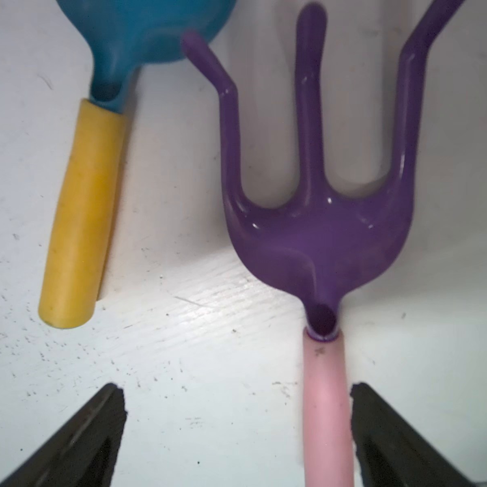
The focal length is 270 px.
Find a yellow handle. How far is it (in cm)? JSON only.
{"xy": [87, 197], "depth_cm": 11.2}
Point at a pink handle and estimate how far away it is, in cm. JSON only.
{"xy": [328, 445], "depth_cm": 12.6}
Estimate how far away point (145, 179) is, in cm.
12.5
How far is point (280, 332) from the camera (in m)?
0.135
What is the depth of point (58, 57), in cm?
11.6
